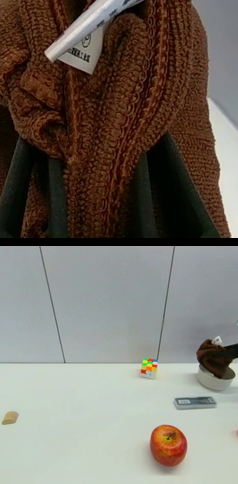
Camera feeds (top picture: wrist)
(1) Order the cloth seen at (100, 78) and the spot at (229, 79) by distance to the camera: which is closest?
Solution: The cloth seen at (100, 78)
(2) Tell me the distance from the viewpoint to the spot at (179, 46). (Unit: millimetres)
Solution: 110 mm
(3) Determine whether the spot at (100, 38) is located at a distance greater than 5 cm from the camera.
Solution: Yep
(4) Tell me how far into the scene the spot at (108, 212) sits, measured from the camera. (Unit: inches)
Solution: 3.8 in
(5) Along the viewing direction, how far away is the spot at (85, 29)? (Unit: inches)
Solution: 4.0 in
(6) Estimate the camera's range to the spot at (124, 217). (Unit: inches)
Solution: 3.9 in
